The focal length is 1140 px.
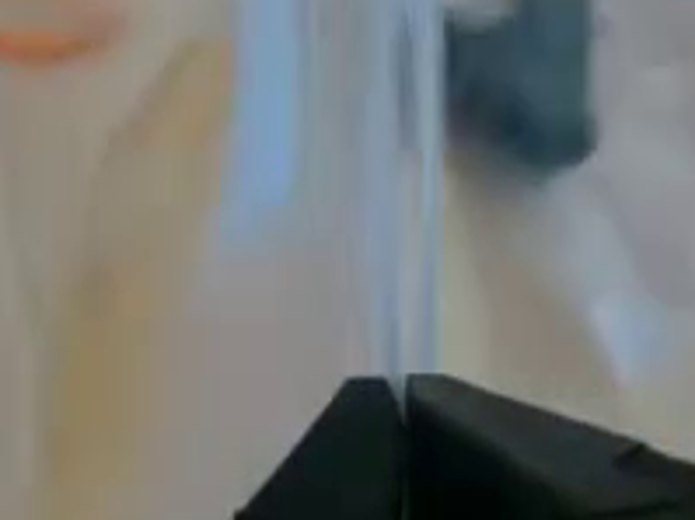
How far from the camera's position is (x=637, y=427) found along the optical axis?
355mm

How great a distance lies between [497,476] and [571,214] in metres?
0.294

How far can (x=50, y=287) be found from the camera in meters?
0.299

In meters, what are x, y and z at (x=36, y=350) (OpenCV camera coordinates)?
(-0.082, 0.024, 0.293)

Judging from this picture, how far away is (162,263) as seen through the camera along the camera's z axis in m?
0.313

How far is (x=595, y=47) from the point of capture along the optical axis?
392 mm

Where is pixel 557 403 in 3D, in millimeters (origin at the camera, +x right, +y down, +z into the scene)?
(62, 43, 347)

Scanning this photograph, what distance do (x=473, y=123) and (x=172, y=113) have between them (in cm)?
9.4

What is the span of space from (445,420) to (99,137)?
0.796ft

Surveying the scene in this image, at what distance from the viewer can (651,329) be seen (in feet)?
1.200

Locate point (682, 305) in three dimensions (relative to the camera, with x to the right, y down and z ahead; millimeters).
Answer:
(108, 14, 373)

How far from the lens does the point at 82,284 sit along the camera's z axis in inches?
11.92

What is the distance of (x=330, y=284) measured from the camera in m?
0.327

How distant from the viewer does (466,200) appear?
35.3cm

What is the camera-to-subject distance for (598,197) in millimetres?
373

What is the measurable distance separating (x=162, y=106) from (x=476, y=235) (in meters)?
0.104
